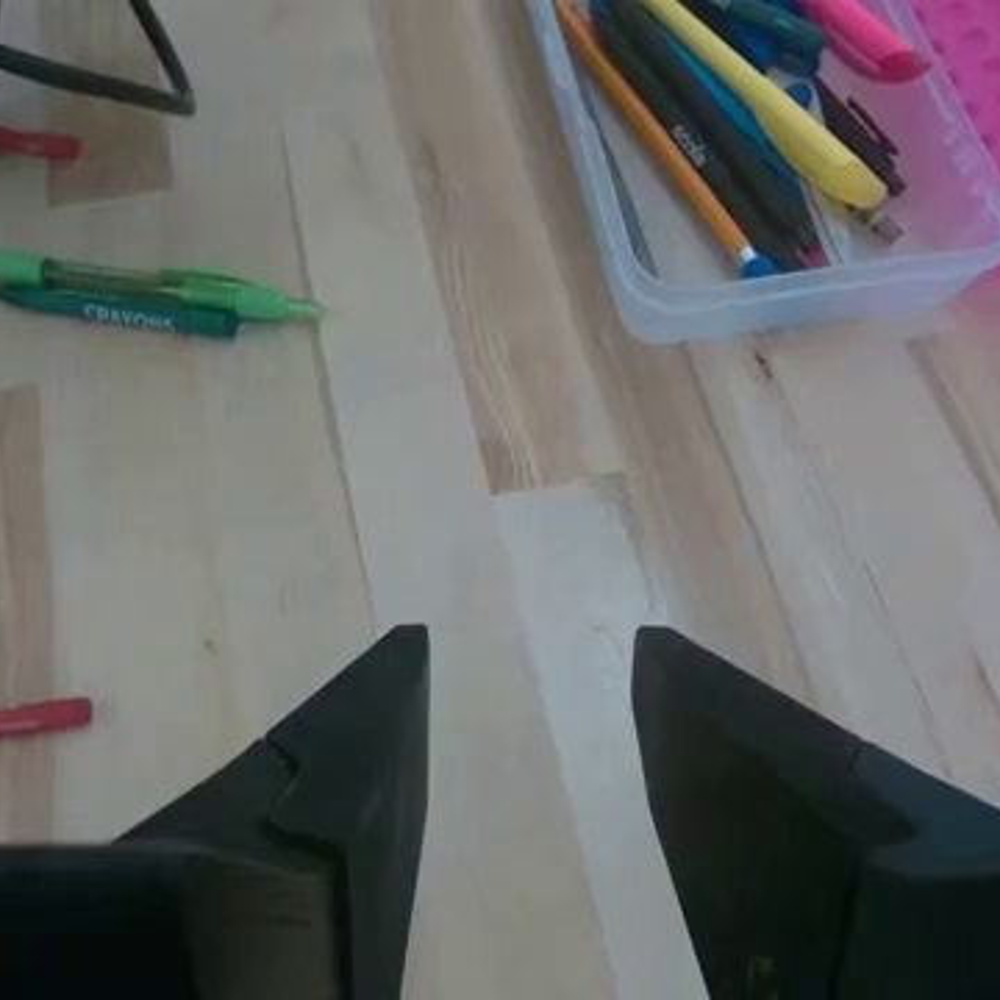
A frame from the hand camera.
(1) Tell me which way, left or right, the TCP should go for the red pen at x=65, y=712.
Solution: Left
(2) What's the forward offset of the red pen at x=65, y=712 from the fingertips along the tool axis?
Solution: 4.9 in
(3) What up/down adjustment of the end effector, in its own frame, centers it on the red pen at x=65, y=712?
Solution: Down by 3.5 in
